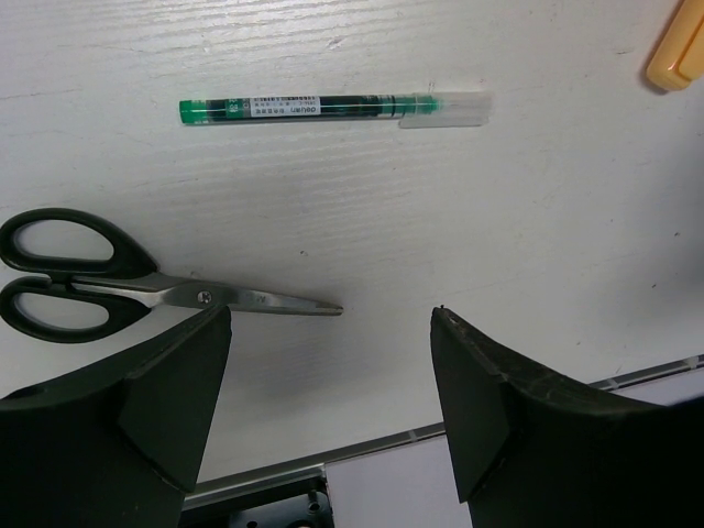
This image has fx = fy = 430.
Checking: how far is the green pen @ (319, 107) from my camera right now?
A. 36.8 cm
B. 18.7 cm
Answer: B
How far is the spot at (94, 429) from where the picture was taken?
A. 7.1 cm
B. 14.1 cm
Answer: A
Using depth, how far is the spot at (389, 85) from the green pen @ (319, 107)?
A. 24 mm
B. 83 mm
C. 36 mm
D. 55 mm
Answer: C
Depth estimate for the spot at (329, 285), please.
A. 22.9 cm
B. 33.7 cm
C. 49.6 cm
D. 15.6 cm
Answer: A
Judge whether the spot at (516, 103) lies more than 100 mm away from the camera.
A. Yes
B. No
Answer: A
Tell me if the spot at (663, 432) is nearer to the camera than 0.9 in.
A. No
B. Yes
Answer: A
